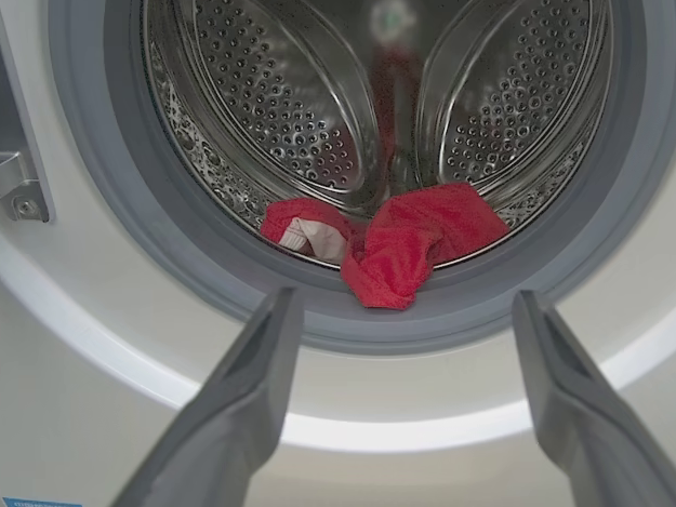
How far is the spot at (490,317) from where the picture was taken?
Approximately 301 millimetres.
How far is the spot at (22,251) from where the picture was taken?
Approximately 315 millimetres.
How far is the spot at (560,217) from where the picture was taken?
Approximately 264 millimetres.
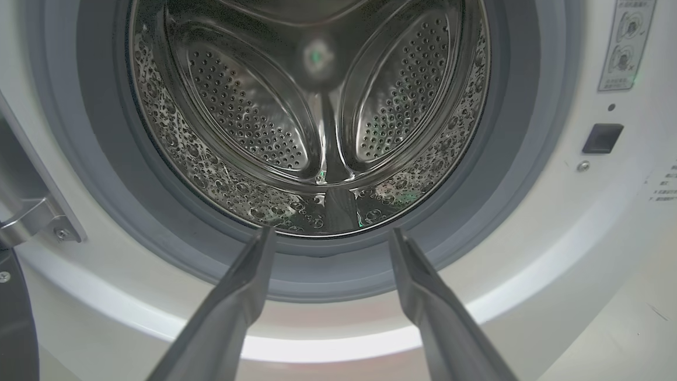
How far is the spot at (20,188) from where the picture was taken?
Approximately 174 millimetres.
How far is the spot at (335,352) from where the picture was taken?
Approximately 250 millimetres.
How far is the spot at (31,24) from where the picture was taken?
Approximately 136 millimetres.
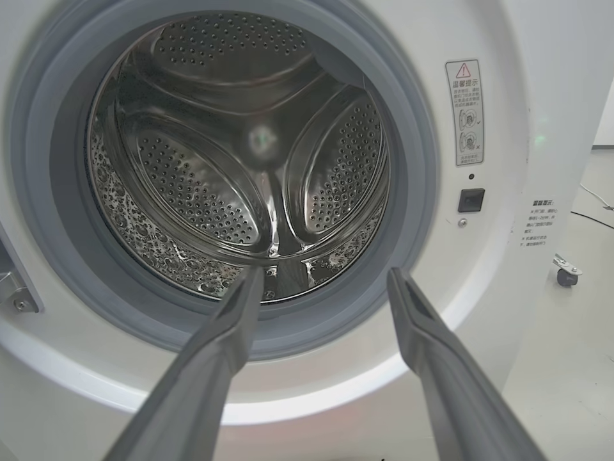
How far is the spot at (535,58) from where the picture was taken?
Approximately 180 millimetres.
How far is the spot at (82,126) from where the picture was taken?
Approximately 258 millimetres.
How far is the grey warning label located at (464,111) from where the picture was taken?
Approximately 201 millimetres.
